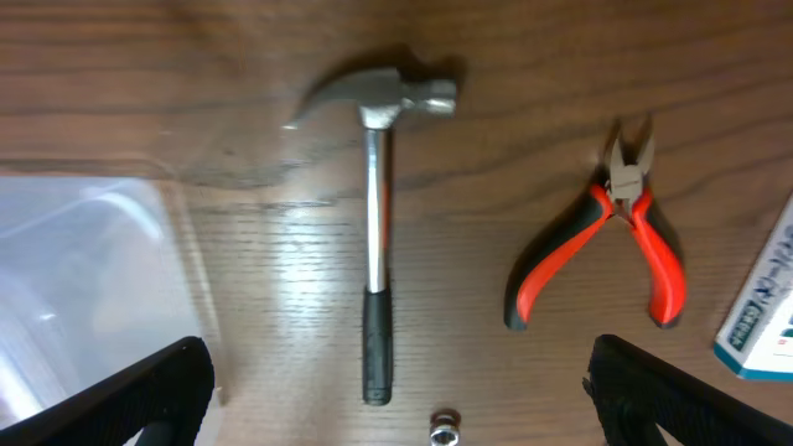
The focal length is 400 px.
> How big is the sideways gap from the hand to the hammer, and which way? [centimetres]
left 0.7
> In gripper-forward terms, how far away is the pliers from the tips? [centimetres] Leave out the unit.
9.1
> How far in front of the end effector tip, along its axis, is the hammer? [centimetres] Leave out the unit.
8.7
> Before grasping the pliers, what lateral and vertical alignment move is needed? [centimetres]
right 9.7, up 0.9
